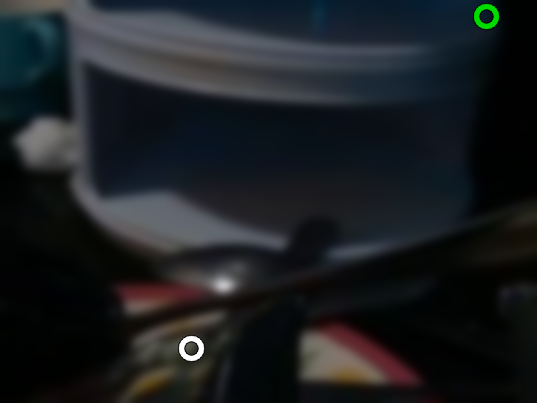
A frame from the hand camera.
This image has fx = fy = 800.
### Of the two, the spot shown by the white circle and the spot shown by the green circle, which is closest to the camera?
That's the spot shown by the white circle.

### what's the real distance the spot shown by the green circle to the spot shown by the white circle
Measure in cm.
Just about 25.3 centimeters.

